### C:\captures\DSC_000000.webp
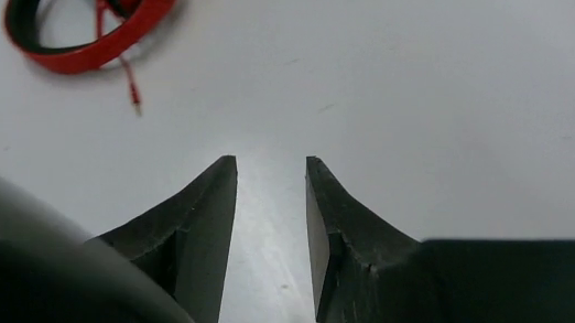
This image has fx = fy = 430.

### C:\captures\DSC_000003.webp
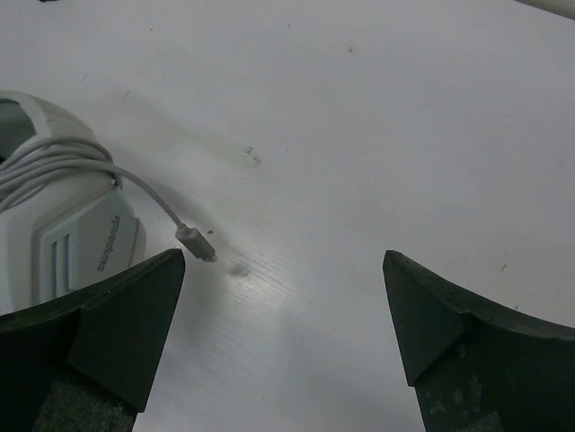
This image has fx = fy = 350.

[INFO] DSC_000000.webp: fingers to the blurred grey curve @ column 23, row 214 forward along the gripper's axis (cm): 8.5
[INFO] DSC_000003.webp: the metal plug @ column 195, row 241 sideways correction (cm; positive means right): -8.3
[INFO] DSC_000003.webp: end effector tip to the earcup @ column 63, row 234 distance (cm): 13.3
